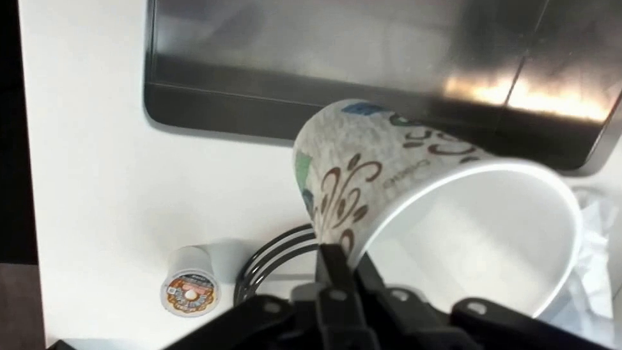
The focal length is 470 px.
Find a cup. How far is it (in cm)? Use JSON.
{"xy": [460, 216], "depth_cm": 20.0}
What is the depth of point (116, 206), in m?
0.388
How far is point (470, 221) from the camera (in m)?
0.196
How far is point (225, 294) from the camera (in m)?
0.447
